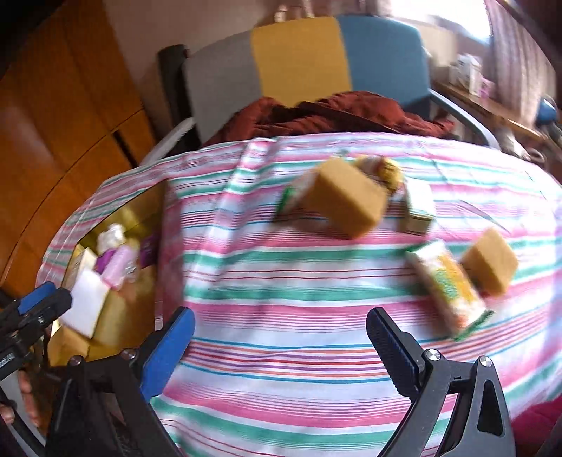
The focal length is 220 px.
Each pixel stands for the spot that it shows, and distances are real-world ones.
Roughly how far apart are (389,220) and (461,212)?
10.8cm

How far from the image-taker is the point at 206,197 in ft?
1.044

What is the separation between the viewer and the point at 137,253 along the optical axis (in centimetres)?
28.7

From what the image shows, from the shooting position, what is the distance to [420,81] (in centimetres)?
51.1

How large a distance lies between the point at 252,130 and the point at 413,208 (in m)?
0.422

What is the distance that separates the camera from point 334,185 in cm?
19.2

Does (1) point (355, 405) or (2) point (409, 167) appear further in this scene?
(2) point (409, 167)

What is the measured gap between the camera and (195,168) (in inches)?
15.61

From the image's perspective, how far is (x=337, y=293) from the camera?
0.614 ft

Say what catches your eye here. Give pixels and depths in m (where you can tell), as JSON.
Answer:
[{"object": "cloth", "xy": [281, 267], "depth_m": 0.216}, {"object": "large tan sponge block", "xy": [346, 199], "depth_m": 0.192}, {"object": "tin", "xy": [116, 309], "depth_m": 0.236}, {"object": "green-and-yellow carton", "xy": [450, 288], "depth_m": 0.140}, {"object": "smaller tan block", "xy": [490, 264]}]

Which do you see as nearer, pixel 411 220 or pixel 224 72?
pixel 411 220

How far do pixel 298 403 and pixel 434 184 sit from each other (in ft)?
1.000

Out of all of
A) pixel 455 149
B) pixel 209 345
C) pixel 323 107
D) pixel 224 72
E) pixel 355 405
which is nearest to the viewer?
pixel 355 405

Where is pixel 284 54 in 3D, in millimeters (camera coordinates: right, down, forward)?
(17, -649, 548)

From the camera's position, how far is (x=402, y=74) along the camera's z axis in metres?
0.543

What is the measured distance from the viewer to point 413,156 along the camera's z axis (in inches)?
10.82

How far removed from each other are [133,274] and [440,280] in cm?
37.9

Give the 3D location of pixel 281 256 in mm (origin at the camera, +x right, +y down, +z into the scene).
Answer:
(2, 17, 224)
